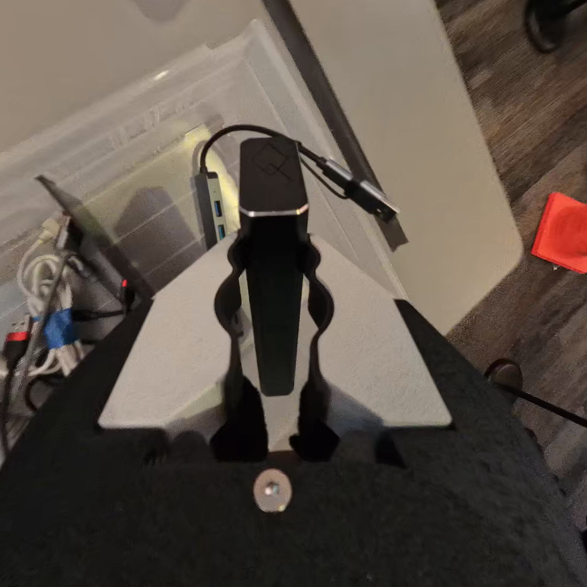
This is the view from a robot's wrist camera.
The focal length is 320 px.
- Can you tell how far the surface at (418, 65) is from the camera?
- Looking through the camera, the surface at (418, 65) is about 0.327 metres away.
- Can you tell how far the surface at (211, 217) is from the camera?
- Looking through the camera, the surface at (211, 217) is about 0.248 metres away.
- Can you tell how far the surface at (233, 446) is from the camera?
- Looking through the camera, the surface at (233, 446) is about 0.270 metres away.
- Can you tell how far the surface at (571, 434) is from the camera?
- Looking through the camera, the surface at (571, 434) is about 1.876 metres away.
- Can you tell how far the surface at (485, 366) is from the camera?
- Looking through the camera, the surface at (485, 366) is about 1.498 metres away.
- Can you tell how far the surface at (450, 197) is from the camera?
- Looking through the camera, the surface at (450, 197) is about 0.376 metres away.
